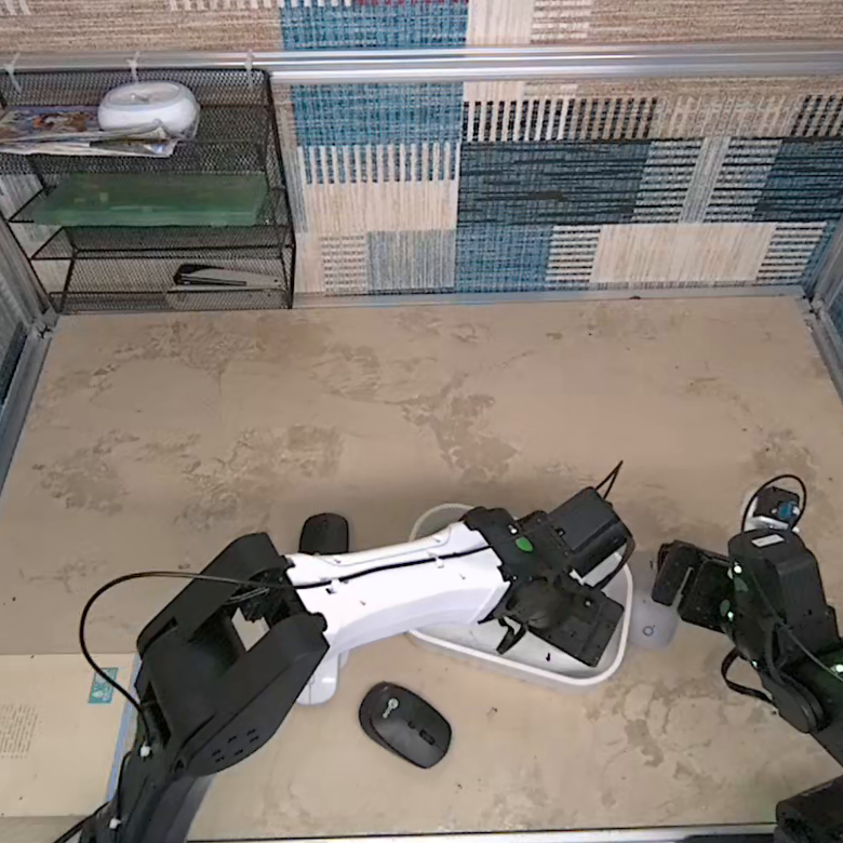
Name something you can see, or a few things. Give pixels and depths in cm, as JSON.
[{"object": "black Lecoo mouse", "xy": [396, 719], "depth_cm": 82.8}, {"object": "magazine on shelf", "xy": [61, 129], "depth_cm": 93.5}, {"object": "white round device on shelf", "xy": [169, 111], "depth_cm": 89.9}, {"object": "black wire shelf rack", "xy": [117, 192], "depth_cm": 99.8}, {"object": "green mat on shelf", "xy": [98, 201], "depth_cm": 99.8}]
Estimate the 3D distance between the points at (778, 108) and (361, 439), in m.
0.68
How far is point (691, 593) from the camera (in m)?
0.77
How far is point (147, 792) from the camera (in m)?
0.56
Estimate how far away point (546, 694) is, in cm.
86.3
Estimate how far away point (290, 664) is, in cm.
47.3
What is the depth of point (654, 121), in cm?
105.3
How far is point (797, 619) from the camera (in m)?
0.64
